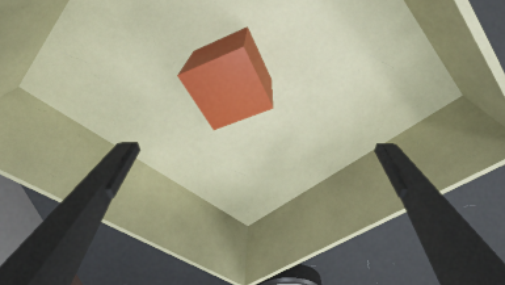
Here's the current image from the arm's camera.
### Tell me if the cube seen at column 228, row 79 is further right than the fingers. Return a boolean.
False

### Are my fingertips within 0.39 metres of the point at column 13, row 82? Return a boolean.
True

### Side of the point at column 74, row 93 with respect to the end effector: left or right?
left

